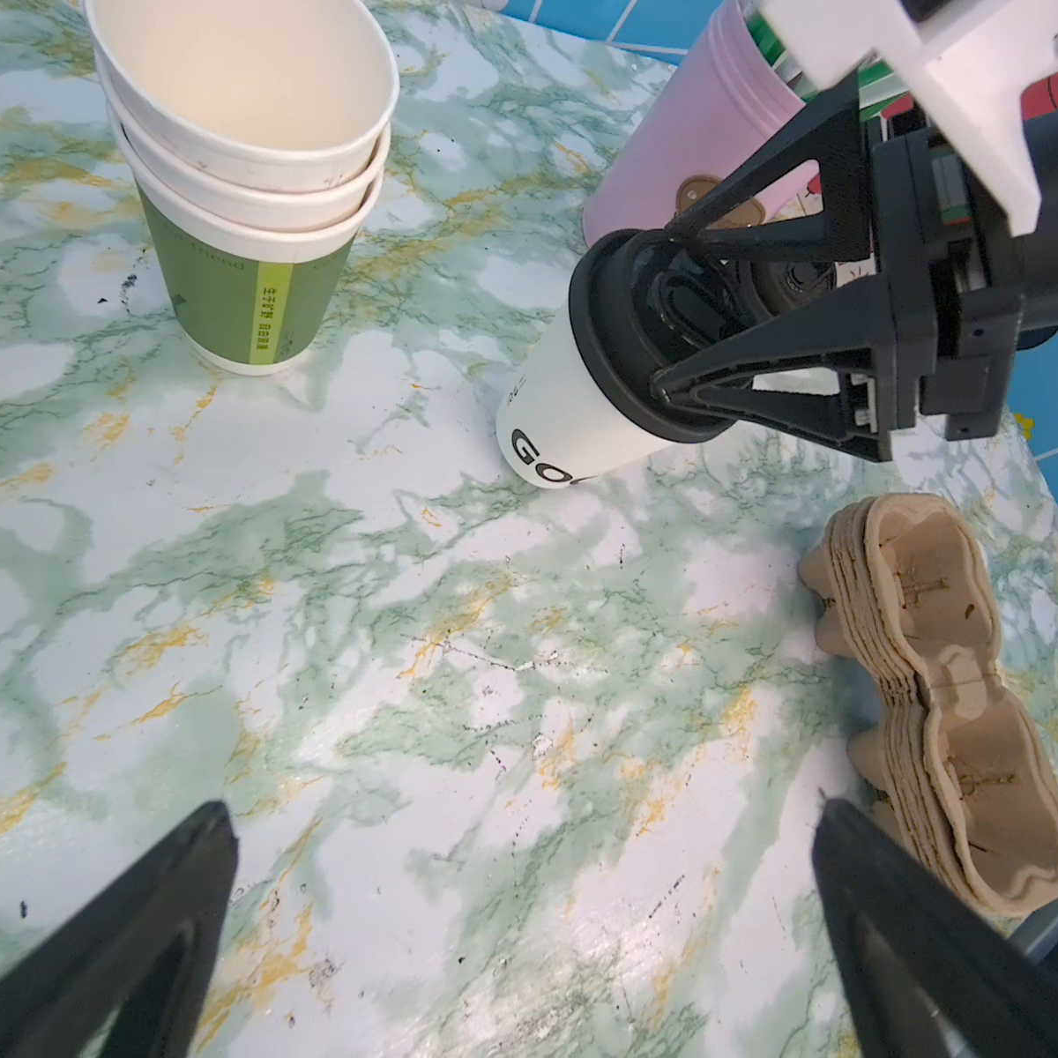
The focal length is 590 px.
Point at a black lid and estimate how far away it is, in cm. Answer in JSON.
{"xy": [652, 295], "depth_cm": 22.6}
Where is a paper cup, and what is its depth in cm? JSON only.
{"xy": [258, 82], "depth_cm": 22.8}
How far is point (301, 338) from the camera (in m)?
0.276
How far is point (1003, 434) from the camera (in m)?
0.615
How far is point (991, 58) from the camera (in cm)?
12.9
